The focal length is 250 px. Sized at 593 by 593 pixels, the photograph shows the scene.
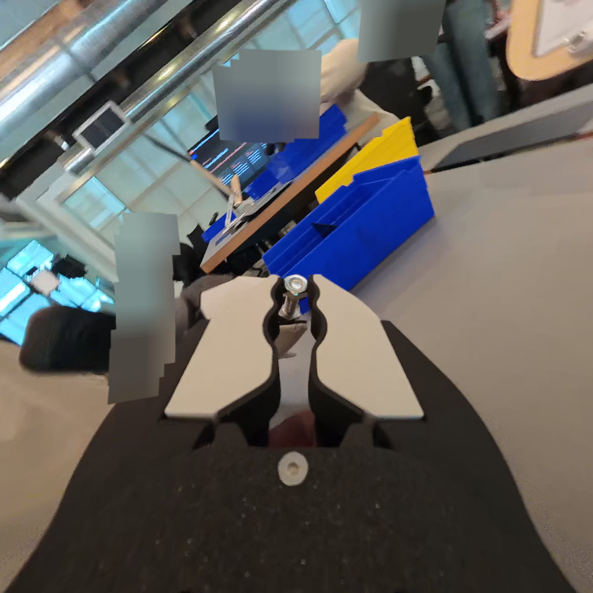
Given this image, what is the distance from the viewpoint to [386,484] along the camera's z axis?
4.7cm

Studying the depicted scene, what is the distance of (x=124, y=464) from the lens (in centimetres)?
5.3

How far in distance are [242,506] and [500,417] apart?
0.21m

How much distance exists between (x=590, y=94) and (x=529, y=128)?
0.07 m

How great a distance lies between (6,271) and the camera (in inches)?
137.61

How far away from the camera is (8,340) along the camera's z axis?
284.7 cm

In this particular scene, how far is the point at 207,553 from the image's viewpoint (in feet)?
0.13

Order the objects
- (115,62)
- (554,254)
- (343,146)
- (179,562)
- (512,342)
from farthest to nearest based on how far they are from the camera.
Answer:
1. (115,62)
2. (343,146)
3. (554,254)
4. (512,342)
5. (179,562)

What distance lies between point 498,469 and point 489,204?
418mm

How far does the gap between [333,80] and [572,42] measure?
2.702 ft

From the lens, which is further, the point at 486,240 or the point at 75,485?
the point at 486,240

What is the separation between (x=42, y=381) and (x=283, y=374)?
0.903 ft

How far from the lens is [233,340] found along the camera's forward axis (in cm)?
8.5

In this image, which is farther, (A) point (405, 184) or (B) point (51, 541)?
(A) point (405, 184)

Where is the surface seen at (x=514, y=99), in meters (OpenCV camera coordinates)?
(1.838, -1.661, 2.095)

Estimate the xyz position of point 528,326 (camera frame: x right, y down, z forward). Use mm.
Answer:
(195, 25, 209)

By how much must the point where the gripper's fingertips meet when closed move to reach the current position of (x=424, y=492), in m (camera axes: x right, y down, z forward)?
(0.024, 0.046, -0.098)

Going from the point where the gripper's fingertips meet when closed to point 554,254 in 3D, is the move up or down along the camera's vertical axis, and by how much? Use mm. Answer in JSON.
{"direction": "up", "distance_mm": 31}

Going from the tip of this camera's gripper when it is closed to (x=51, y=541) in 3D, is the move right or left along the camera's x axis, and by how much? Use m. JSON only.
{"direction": "left", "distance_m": 0.042}

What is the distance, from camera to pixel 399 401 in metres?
0.07

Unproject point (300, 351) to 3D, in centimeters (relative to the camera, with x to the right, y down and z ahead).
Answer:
(0.6, 8.6, 39.4)

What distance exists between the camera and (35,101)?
2322 mm

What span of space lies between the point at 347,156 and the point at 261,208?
33.7 cm

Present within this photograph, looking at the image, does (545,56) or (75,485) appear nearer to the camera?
(75,485)

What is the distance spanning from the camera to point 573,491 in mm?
135

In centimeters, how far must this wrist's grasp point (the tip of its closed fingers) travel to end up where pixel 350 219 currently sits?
26.6

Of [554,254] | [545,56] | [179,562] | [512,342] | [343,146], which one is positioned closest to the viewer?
[179,562]
